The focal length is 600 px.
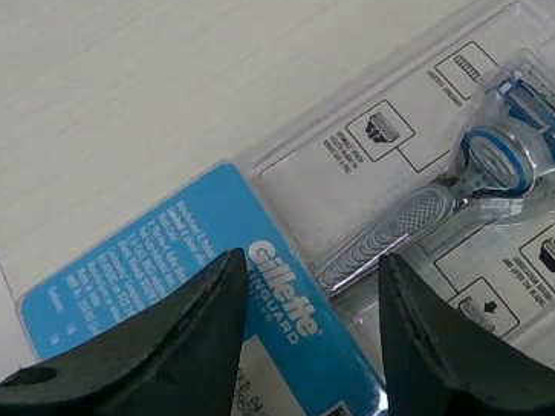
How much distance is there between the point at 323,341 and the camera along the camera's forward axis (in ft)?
0.489

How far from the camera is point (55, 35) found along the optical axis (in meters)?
0.229

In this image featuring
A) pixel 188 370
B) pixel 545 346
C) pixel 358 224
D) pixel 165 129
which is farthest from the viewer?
pixel 165 129

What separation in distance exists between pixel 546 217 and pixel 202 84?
0.388ft

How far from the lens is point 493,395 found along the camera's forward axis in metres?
0.062

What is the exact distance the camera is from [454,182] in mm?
168

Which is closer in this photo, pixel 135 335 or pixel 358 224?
pixel 135 335

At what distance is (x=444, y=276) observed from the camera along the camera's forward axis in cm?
16.1

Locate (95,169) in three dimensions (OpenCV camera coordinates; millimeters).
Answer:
(-59, -13, 204)

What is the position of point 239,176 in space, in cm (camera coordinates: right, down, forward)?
(-1.0, -0.9, 16.8)

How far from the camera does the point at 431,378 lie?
7.4 cm

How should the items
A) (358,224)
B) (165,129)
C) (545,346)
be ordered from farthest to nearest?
(165,129)
(358,224)
(545,346)

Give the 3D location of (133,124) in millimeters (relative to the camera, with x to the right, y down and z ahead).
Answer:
(-48, -28, 206)

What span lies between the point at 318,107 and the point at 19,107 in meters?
0.109

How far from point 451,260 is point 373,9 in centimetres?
9.2

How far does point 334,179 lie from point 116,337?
9.8 cm

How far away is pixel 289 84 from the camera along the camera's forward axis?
0.649ft

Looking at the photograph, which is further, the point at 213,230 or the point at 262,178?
the point at 262,178

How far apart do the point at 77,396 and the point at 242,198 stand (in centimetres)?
10.5

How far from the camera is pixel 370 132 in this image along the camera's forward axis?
7.12 inches

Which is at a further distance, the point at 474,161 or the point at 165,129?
the point at 165,129

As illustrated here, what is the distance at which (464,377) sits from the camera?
0.073 meters

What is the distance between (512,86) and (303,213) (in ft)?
0.244
